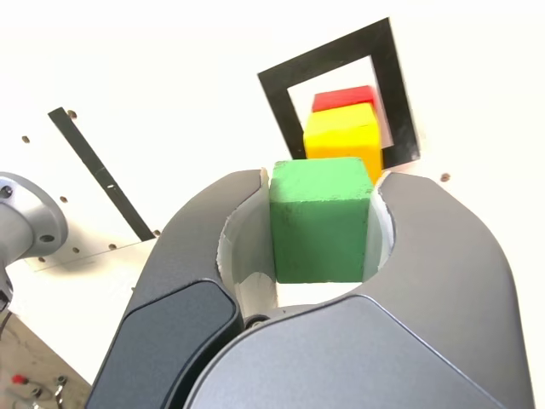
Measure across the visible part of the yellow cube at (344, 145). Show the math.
True size ~ 4.0 cm
Edges: (306, 150), (379, 142)
Apparent size = sqrt((379 - 306)**2 + (150 - 142)**2) = 73 px
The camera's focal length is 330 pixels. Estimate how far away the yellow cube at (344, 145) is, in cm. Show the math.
Distance from the camera = focal length * true size / apparent size = 330 * 4.0 / 73 = 18.1 cm
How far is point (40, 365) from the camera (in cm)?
216.7
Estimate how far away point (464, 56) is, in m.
0.22
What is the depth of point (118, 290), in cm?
41.1
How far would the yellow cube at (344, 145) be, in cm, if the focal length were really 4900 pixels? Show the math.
Distance from the camera = focal length * true size / apparent size = 4900 * 4.0 / 73 = 268.5 cm
